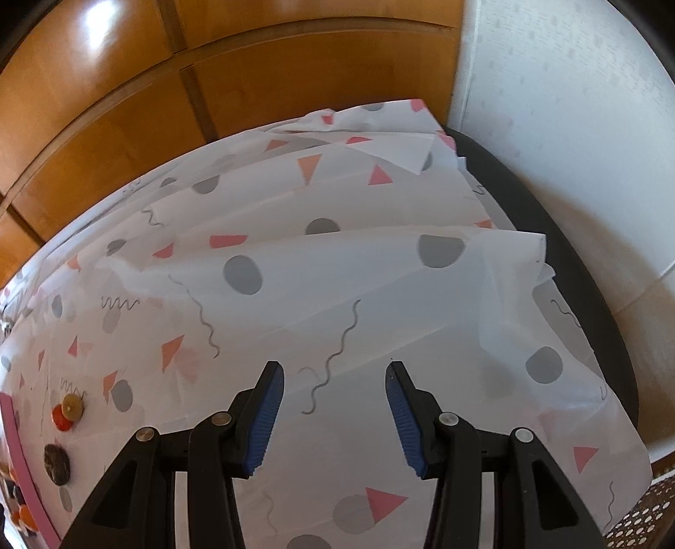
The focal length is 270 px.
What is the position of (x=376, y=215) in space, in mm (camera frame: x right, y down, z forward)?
(36, -55, 241)

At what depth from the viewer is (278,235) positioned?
235mm

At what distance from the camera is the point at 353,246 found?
0.167 metres

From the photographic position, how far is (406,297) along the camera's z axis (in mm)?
172

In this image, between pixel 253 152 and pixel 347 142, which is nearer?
pixel 347 142

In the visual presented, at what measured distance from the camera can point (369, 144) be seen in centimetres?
25.4

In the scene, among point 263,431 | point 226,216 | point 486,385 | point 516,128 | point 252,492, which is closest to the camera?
point 263,431

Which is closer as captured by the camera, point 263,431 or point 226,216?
point 263,431

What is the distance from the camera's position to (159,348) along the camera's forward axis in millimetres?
184

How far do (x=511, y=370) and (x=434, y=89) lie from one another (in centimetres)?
41.8

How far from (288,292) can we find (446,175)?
21.6 centimetres

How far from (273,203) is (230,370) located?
0.520 feet

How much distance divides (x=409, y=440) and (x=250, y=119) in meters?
0.378

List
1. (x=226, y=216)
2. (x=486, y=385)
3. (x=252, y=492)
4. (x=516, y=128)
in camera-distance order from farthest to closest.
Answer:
1. (x=516, y=128)
2. (x=226, y=216)
3. (x=486, y=385)
4. (x=252, y=492)

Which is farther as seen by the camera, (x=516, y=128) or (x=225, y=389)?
(x=516, y=128)

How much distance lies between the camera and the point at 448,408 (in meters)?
0.151

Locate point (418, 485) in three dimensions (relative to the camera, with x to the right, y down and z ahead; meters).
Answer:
(0.053, 0.133, 0.125)

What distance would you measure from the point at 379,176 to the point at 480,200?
0.115 meters

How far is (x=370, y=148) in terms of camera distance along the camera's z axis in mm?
252

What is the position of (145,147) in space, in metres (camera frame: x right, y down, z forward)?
(-0.259, -0.180, 0.264)

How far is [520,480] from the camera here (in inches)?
1.62

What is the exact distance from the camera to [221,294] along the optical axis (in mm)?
194

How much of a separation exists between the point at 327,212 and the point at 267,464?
213mm
